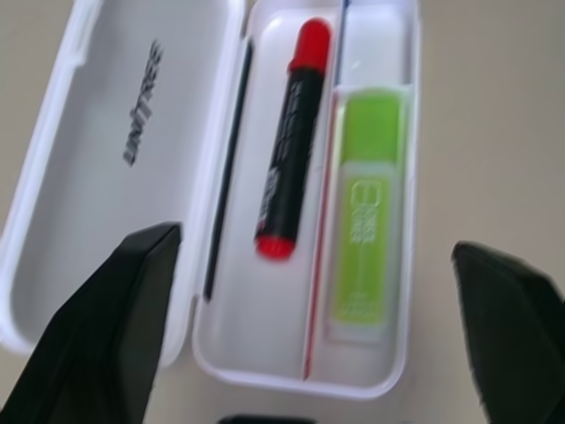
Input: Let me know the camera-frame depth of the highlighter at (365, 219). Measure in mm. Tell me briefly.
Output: Somewhere near 209 millimeters.
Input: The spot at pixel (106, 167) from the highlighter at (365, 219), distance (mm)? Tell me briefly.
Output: Approximately 106 millimeters.
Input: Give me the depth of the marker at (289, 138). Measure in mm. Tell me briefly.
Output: It's roughly 228 millimeters from the lens.
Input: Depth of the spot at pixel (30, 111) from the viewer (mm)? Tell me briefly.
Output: That's 283 millimeters.
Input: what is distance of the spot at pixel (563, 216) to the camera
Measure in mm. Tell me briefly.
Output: I'd estimate 204 millimeters.
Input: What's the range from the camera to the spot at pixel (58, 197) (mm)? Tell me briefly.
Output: 156 millimeters or so.
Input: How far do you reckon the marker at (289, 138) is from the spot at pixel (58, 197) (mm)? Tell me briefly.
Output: Around 107 millimeters, point to point.
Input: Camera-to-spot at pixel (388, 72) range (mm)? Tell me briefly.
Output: 245 millimeters, roughly.
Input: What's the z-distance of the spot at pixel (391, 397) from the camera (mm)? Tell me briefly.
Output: Around 191 millimeters.
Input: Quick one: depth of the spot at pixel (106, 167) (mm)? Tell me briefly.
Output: It's roughly 178 millimeters from the lens.
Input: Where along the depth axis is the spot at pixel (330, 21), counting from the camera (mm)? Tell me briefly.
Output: 261 millimeters or so.
